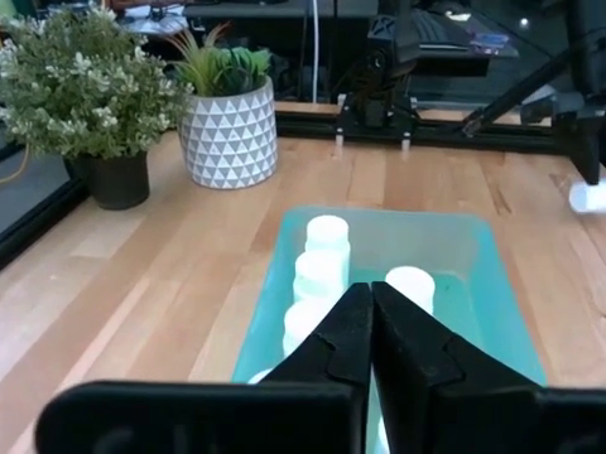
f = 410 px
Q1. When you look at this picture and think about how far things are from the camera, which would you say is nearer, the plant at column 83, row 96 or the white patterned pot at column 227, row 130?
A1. plant

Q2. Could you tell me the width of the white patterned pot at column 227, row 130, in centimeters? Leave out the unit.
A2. 12.5

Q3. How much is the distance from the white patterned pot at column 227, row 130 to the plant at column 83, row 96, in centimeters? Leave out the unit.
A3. 16.2

